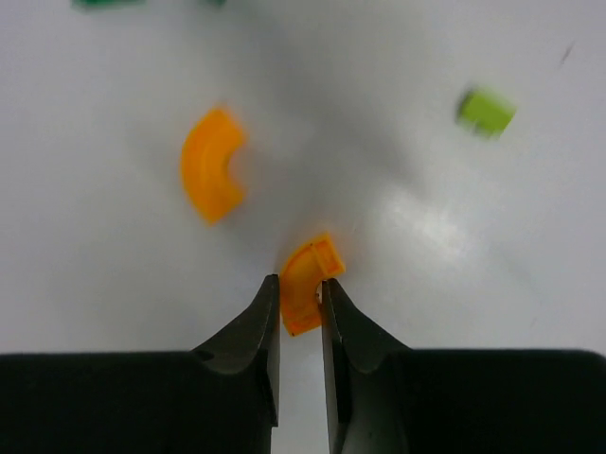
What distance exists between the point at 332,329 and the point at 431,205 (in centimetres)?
7.5

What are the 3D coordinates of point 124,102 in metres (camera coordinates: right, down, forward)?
(-0.071, -0.049, 0.142)

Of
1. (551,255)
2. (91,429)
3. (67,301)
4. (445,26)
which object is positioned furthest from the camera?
(67,301)

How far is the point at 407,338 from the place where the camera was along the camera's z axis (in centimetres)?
16.2

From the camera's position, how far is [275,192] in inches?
5.82

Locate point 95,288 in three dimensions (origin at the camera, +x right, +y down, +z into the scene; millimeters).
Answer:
(-96, 25, 166)

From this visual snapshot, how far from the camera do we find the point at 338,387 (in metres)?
0.071

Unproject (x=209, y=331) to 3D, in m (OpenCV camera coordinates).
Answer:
(-0.045, 0.045, 0.168)

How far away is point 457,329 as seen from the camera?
0.523 feet

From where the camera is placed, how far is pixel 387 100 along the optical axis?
0.135 meters

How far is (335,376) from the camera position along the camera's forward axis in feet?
0.245

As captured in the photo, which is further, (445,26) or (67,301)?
(67,301)

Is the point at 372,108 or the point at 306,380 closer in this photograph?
the point at 372,108

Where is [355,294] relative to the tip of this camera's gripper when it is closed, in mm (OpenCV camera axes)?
(22, 5, 9)

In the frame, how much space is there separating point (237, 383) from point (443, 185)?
0.393 feet

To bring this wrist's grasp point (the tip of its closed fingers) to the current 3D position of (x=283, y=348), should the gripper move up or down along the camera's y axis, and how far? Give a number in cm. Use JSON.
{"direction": "down", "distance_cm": 3.1}

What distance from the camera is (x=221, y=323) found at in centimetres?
16.7

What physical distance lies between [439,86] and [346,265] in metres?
0.076

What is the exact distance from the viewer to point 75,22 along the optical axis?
0.441 feet

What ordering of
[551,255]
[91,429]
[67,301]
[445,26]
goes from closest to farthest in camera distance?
[91,429] < [445,26] < [551,255] < [67,301]

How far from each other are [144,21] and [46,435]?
0.471 feet

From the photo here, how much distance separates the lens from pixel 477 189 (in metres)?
0.142

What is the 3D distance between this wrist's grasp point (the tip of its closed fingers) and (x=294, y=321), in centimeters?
1.6

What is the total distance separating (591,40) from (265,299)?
0.139m

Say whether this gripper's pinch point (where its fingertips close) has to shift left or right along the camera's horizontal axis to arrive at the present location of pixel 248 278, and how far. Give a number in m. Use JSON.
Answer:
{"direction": "left", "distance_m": 0.023}

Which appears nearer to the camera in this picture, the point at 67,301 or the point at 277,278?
the point at 277,278

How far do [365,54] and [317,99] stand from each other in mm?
23
